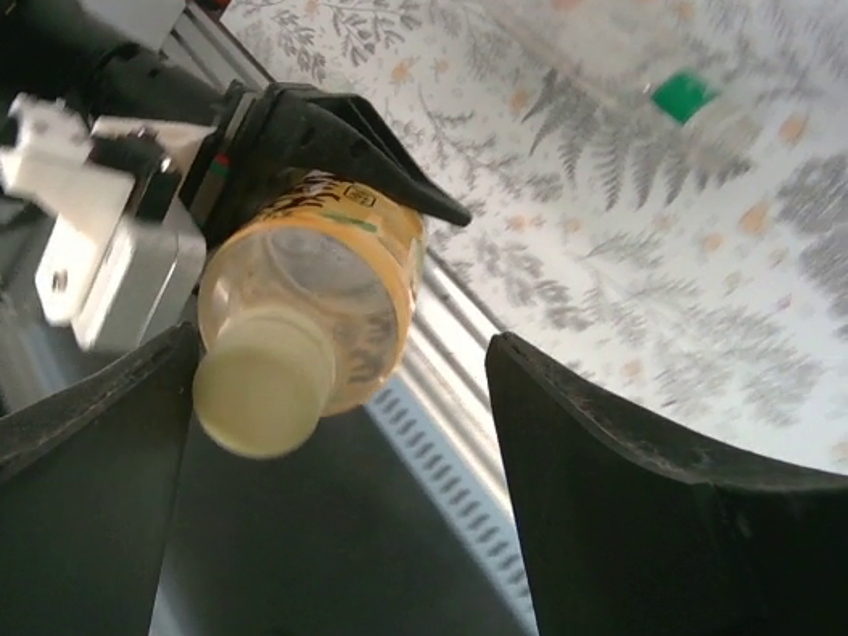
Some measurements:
**Someone behind the camera has a finger on the amber bottle @ (332, 280). Should I tell them to slide it left or right to reach the green cap @ (683, 94)?**
right

**If a scanner swept across the photo starting from its left edge, which would it reach first, the green cap @ (683, 94) or the amber bottle @ (332, 280)?**
the amber bottle

**If a grayscale depth render shows close things white and distant things black, which would be blacker, the pale cap @ (258, 392) or the green cap @ (683, 94)?**
the green cap

**Should the camera swing left or right to bring the pale cap @ (258, 392) toward the centre of the view?**
left

**Suppose a person claims the pale cap @ (258, 392) is closer to the lens than the green cap @ (683, 94). Is that person right or wrong?**
right

